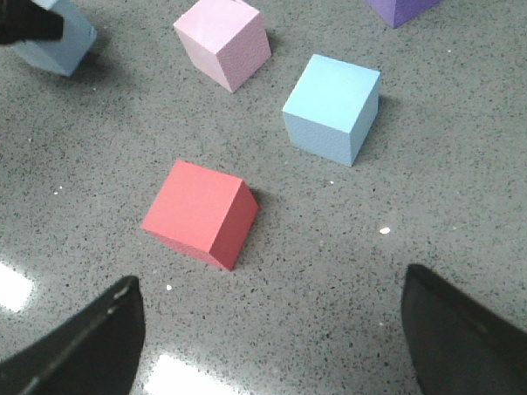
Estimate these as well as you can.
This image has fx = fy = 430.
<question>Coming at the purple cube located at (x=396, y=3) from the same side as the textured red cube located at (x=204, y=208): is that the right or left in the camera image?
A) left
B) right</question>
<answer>A</answer>
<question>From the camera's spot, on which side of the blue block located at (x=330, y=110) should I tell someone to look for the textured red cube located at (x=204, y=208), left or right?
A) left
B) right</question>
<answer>A</answer>
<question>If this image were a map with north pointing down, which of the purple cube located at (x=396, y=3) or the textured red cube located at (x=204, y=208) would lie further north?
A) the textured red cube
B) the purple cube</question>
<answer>A</answer>
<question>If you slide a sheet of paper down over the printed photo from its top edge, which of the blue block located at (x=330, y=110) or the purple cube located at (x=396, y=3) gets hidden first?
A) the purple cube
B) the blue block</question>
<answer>A</answer>
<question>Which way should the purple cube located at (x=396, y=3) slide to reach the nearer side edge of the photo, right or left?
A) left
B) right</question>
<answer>B</answer>
